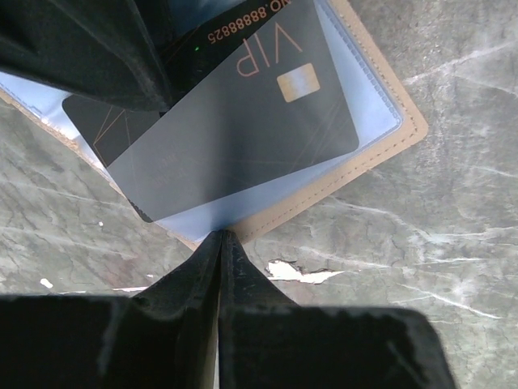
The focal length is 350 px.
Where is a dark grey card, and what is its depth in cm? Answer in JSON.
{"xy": [260, 123], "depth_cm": 11.3}
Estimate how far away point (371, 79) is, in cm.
10.5
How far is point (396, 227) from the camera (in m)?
0.142
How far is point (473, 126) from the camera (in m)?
0.116
